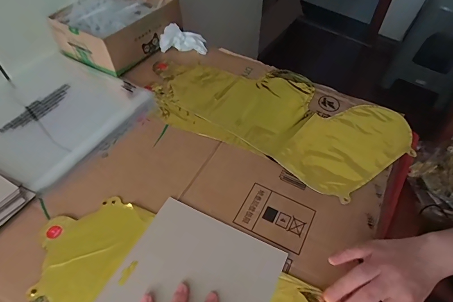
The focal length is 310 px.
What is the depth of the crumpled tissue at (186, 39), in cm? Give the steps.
Edge pixels: (159, 38), (206, 41)
Real size ≈ 8.6 cm
Apparent size = √((206 - 159)² + (41 - 38)²) = 47 px
Distance from the camera = focal length × real size / apparent size = 310 × 8.6 / 47 = 56.7 cm
